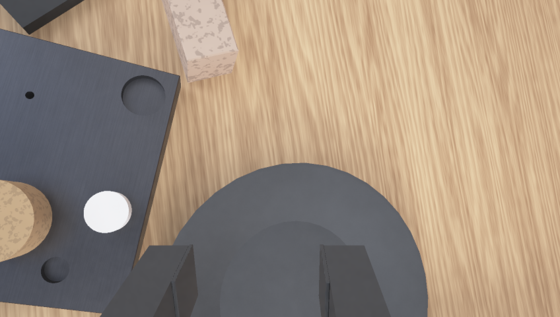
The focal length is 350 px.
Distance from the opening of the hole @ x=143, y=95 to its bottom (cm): 0.5
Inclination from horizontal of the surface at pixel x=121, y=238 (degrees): 0
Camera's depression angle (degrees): 74
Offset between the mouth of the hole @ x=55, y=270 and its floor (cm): 0.5
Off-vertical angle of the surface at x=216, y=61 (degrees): 0
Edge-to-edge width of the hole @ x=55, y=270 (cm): 1.4
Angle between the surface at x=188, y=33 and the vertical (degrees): 90
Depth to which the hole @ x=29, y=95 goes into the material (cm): 0.7
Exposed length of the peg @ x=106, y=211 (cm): 1.1
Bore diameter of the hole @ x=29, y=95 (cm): 0.5
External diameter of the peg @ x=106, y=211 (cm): 2.3
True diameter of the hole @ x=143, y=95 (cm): 2.6
